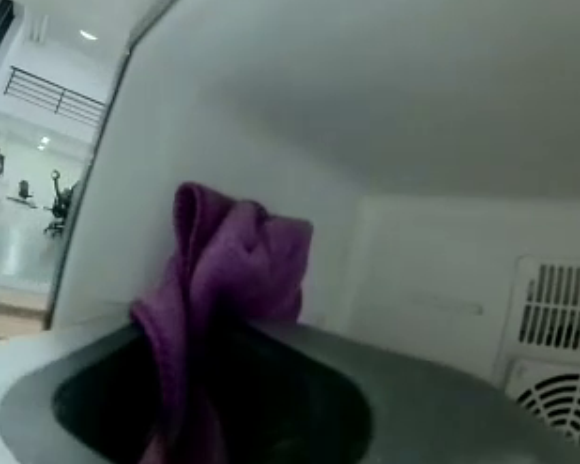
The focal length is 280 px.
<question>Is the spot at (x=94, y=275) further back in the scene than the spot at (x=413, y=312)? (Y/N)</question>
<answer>N</answer>
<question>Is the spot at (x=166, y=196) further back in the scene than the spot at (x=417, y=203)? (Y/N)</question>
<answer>N</answer>
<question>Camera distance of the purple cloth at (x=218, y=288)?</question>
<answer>100mm</answer>
